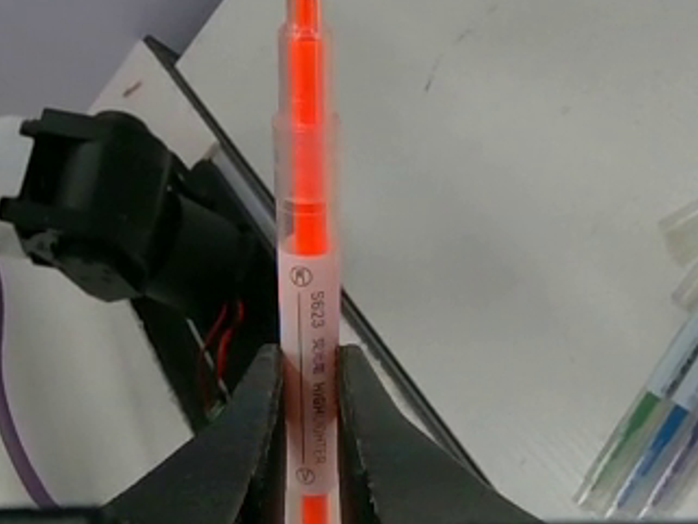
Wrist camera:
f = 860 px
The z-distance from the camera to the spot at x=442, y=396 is 41 cm.
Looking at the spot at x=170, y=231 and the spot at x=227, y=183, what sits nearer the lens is the spot at x=170, y=231.
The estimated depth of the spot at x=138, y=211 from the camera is 44 cm.
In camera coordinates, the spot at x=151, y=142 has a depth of 45 cm.
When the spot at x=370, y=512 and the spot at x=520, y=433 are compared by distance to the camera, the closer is the spot at x=370, y=512.
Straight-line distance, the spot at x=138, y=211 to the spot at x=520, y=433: 22 cm.
